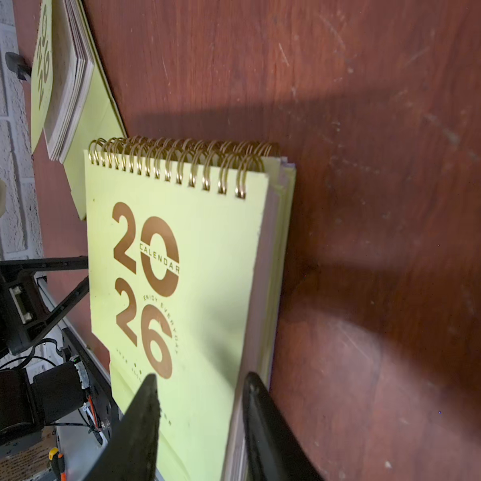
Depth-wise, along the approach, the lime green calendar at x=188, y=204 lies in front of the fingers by 4 centimeters.
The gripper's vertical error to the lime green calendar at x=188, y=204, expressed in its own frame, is 5 centimeters up.
